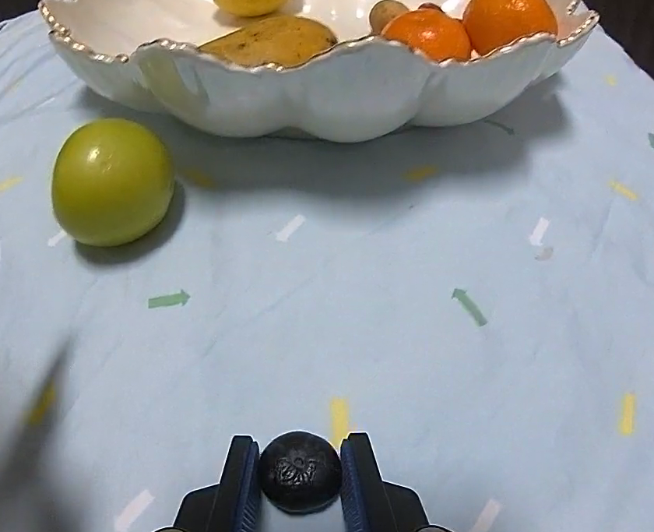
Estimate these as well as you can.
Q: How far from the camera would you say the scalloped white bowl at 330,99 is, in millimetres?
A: 150
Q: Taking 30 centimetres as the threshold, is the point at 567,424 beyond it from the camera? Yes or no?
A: No.
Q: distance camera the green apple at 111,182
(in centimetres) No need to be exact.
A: 15
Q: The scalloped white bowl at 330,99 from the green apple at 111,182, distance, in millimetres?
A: 76
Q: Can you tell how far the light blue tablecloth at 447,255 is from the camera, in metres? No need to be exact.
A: 0.17
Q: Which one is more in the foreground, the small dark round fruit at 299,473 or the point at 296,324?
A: small dark round fruit at 299,473
